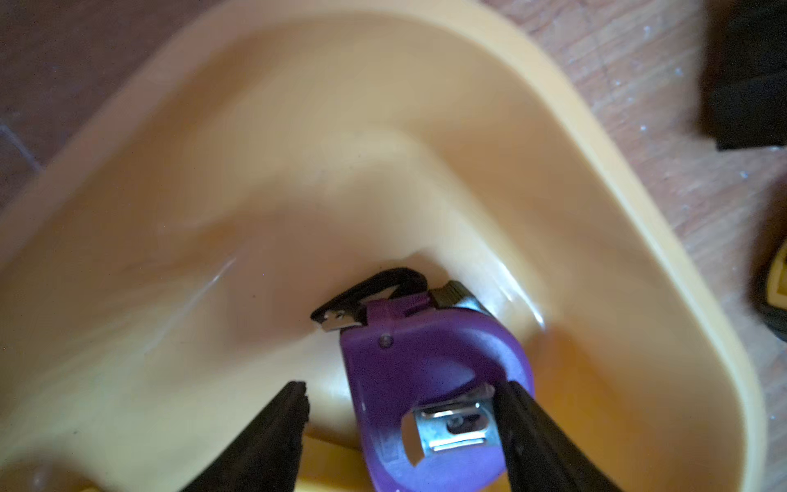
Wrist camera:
How much do the fingers need to go left or right to get in line with the purple tape measure at (425,362)?
right 0.009 m

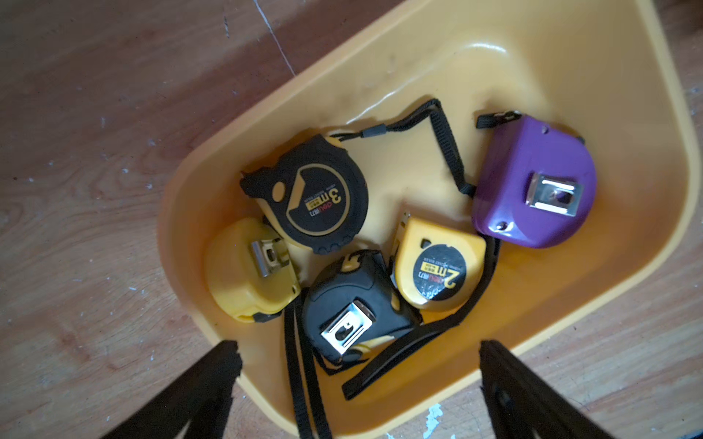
How much do the fingers need to go left or right to get in line with the yellow tape measure at (436,265)?
right 0.054 m

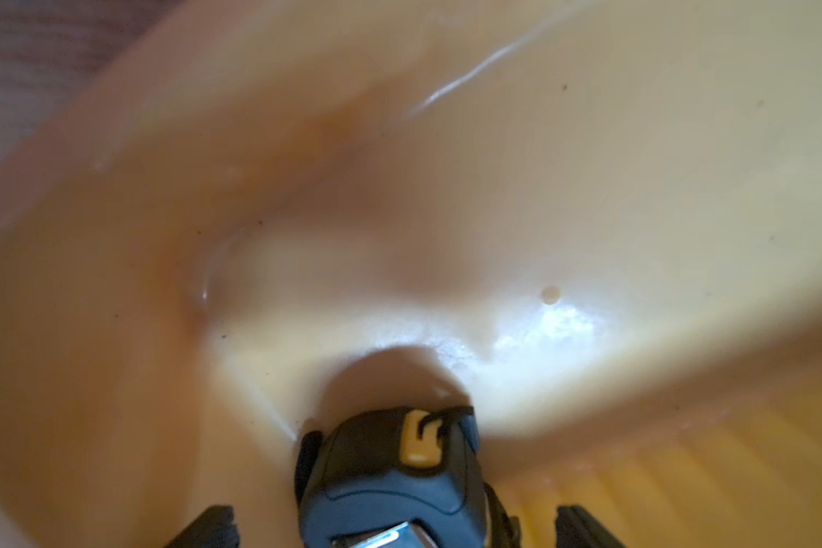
How much do the fingers need to go left or right to get in line with the storage box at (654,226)?
right 0.078 m

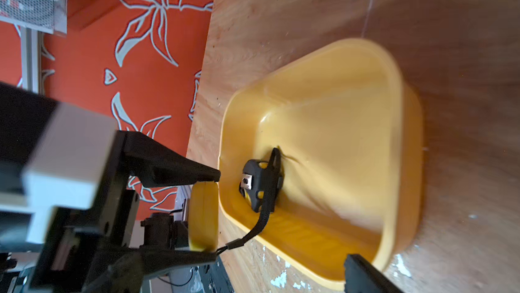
How much do the fingers need to go left or right to get in line with the black tape measure at (260,186)?
right 0.017 m

